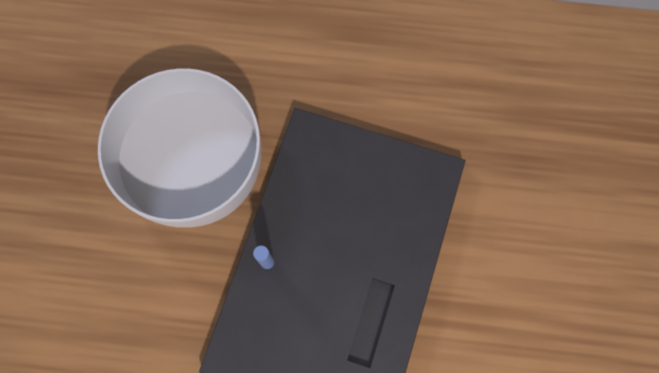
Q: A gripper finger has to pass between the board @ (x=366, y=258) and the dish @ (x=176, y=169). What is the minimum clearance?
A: Approx. 0.6 centimeters
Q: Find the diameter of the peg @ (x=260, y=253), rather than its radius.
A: Approx. 0.6 centimeters
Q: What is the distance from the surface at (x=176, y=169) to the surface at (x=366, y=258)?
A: Approx. 10.4 centimeters
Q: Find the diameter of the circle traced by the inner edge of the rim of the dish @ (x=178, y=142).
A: Approx. 7.2 centimeters
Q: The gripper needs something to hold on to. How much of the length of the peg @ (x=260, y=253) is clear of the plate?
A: Approx. 2.9 centimeters
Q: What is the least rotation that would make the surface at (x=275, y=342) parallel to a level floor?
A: Approx. 0 degrees
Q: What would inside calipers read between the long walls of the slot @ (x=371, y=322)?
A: Approx. 1.1 centimeters
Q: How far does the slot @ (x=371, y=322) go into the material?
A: Approx. 0.4 centimeters
